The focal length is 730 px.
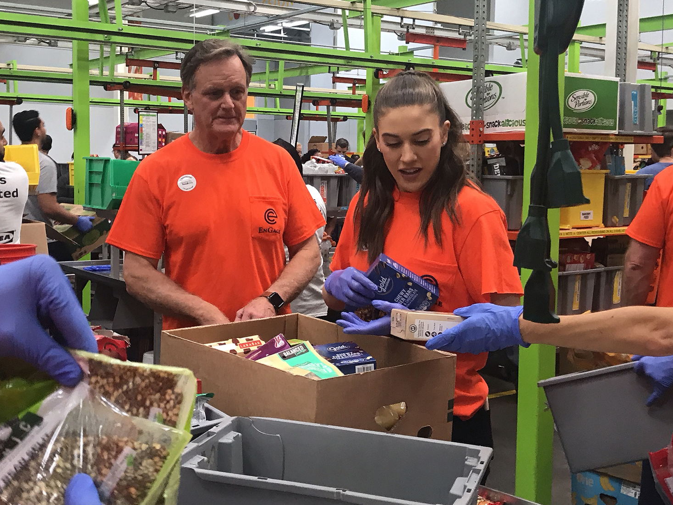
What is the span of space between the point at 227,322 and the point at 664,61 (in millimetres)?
11739

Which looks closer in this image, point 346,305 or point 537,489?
point 346,305

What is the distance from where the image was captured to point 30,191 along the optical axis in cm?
578

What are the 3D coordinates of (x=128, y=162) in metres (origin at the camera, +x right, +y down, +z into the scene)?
(-1.45, -0.63, 5.05)

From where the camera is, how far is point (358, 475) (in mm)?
1379

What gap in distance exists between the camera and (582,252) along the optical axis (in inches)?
179

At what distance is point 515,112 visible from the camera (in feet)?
13.3

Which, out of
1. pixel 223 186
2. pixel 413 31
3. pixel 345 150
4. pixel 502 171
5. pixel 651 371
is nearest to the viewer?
pixel 651 371

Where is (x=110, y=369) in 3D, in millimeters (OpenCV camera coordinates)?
(-313, 161, 1001)

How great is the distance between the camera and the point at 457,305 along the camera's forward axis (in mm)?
2042

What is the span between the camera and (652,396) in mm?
1869

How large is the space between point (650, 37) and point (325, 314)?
934 centimetres

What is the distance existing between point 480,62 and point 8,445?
3724mm

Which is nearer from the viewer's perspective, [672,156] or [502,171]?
[502,171]

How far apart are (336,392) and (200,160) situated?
1.26 metres

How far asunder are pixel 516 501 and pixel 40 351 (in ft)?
2.94

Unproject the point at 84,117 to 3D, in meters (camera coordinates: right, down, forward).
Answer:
(-2.23, -1.20, 6.38)

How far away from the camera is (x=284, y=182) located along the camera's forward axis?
2588 millimetres

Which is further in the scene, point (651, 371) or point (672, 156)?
point (672, 156)

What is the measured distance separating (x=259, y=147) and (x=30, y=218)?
4209 millimetres

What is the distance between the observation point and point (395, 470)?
1.37 m

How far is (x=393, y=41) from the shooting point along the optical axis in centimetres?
1650

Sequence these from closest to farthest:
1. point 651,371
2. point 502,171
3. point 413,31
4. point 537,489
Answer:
point 651,371
point 537,489
point 502,171
point 413,31
